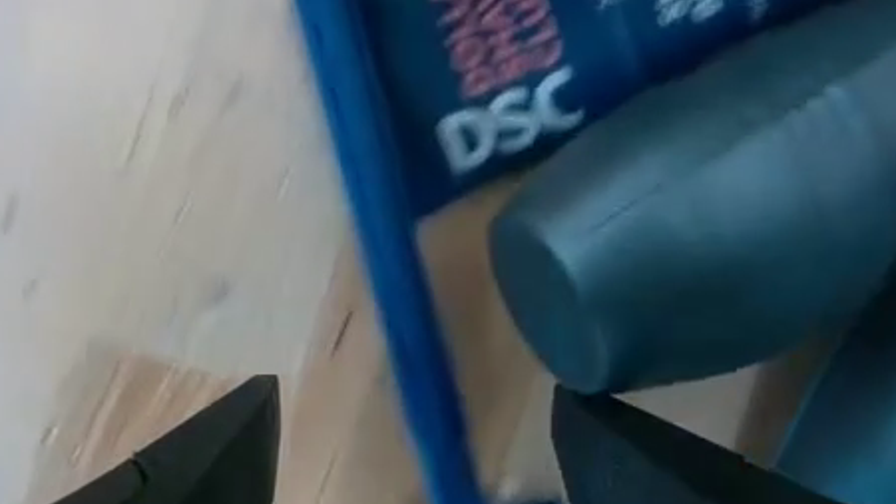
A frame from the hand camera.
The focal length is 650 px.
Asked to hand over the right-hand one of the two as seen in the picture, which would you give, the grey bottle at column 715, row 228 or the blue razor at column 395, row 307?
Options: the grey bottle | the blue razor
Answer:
the grey bottle
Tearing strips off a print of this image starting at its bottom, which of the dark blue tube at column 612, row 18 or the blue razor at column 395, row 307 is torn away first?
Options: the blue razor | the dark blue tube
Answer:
the blue razor
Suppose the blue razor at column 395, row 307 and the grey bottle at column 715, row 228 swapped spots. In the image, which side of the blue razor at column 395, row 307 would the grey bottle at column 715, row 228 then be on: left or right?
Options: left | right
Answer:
left
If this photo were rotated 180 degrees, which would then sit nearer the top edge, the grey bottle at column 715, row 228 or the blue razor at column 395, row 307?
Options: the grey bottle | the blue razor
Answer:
the blue razor
